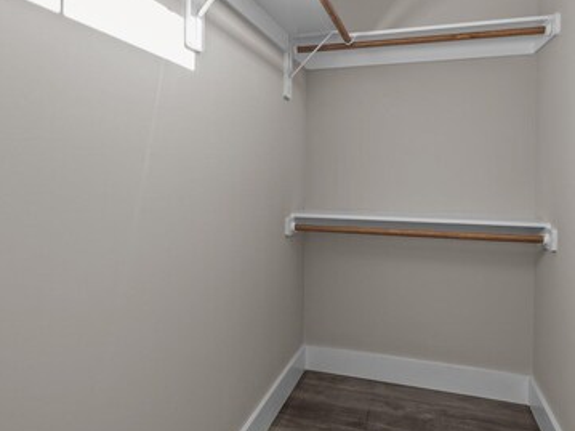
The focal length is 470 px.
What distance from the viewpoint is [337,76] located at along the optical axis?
2505 millimetres

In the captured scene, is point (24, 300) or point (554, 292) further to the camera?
point (554, 292)

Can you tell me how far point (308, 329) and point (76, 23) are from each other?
2.15 m

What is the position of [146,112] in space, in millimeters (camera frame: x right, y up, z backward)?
(-342, 249, -1089)

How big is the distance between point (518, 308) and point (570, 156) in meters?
0.91

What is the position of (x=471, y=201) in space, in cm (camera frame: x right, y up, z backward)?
(90, 8, -239)

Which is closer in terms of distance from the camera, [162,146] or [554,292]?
[162,146]

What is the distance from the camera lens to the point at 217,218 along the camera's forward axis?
4.92ft

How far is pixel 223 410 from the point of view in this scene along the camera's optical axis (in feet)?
5.39

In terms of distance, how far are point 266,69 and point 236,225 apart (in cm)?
70

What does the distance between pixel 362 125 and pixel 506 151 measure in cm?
70

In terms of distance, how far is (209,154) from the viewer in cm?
142

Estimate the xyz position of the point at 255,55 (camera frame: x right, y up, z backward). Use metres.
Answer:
(-0.13, 0.63, -1.77)

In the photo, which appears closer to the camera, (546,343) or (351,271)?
(546,343)

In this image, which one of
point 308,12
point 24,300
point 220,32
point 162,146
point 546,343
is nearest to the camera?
point 24,300

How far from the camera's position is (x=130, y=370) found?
111 centimetres

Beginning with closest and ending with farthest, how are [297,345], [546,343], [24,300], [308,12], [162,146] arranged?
[24,300], [162,146], [308,12], [546,343], [297,345]

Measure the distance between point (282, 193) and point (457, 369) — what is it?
1.26 metres

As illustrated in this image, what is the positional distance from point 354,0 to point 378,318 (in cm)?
171

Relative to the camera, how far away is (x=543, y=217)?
7.05ft

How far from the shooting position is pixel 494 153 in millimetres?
2340

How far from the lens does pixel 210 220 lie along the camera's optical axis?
1.46m

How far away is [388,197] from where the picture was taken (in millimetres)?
2496
